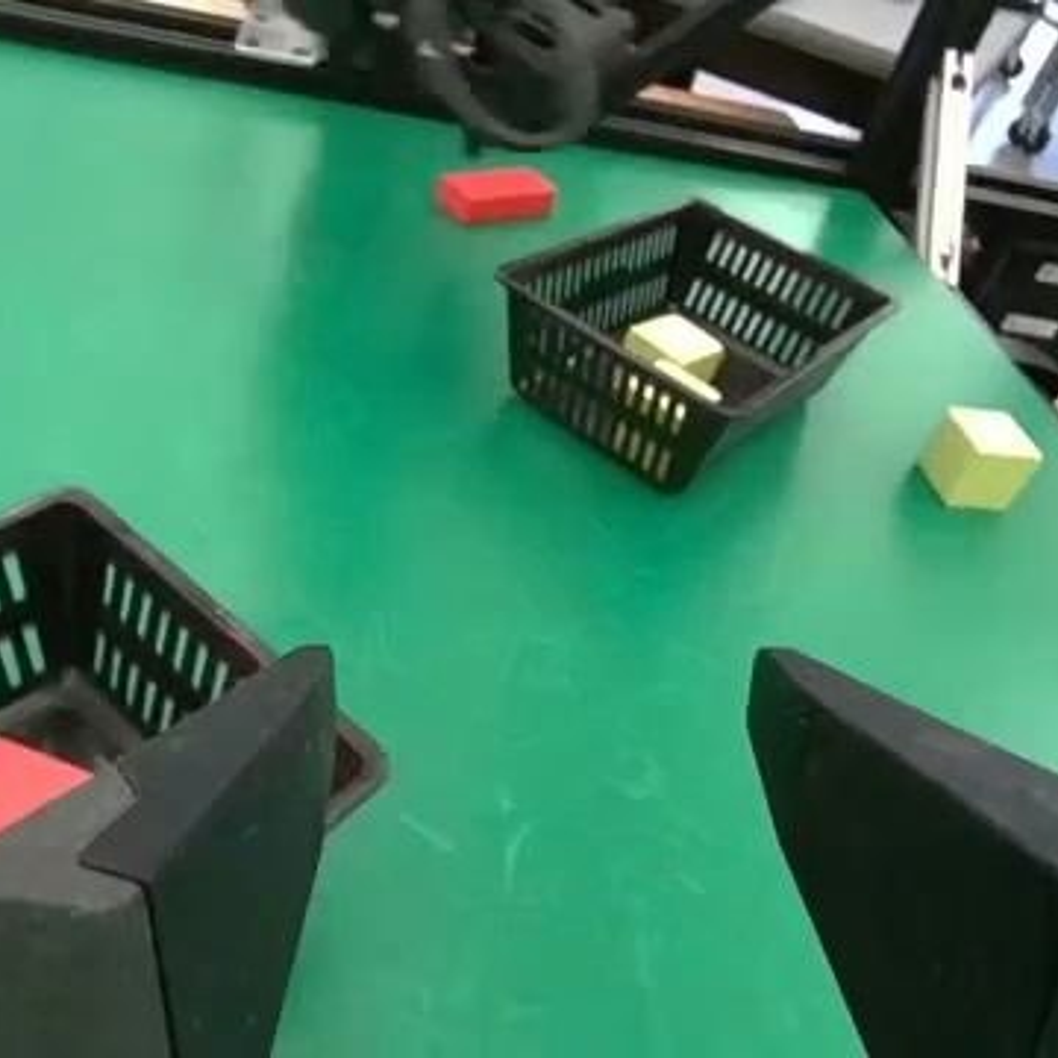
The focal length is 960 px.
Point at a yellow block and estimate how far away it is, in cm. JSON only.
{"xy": [980, 465], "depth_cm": 39.0}
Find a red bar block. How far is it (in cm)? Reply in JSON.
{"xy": [489, 195], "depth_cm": 51.4}
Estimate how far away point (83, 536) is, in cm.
23.5
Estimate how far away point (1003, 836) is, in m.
0.064
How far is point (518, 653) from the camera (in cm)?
30.0
